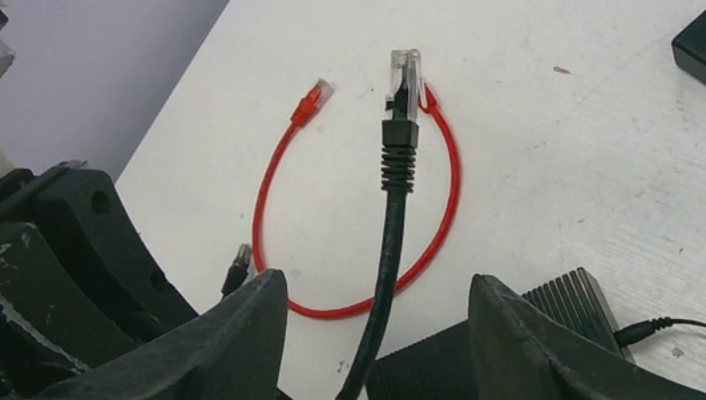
Compute the depth of the point at x=238, y=124 in camera coordinates. In cm, please.
53.6 cm.
Which is more close to camera, the point at x=262, y=97 or the point at x=426, y=226?
The point at x=426, y=226.
Estimate the real-world distance between the point at x=148, y=41 and the point at x=662, y=73. In cm, please.
51.8 cm.
